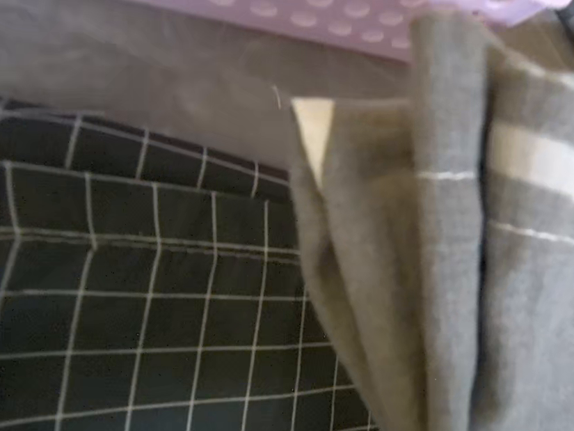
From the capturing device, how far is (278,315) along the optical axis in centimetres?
18.5

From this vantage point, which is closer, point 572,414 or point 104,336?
point 572,414

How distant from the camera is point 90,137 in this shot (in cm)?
17.0

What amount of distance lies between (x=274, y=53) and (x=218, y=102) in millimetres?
32

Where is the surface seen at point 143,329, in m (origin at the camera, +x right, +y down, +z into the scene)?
(-0.042, 0.035, 0.170)

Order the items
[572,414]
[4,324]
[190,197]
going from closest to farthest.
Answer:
[572,414], [4,324], [190,197]

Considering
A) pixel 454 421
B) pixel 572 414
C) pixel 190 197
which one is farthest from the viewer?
pixel 190 197

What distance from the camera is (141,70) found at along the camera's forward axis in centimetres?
19.3

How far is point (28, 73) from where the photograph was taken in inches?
7.19

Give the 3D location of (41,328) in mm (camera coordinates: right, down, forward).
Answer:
(-65, 31, 160)

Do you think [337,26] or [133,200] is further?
[337,26]

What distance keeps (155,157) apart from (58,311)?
0.167 ft

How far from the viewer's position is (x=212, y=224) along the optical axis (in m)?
0.179

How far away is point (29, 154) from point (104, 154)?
1.7 cm

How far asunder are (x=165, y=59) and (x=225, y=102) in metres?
0.023

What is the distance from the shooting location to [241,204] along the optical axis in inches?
7.19

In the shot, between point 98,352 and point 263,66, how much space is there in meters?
0.115

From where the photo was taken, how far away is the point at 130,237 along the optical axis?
170mm

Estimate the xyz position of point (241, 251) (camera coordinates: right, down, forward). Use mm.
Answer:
(-14, 12, 182)

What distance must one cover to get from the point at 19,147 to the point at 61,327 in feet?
0.160

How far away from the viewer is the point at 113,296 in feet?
0.549

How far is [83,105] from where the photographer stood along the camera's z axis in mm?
186
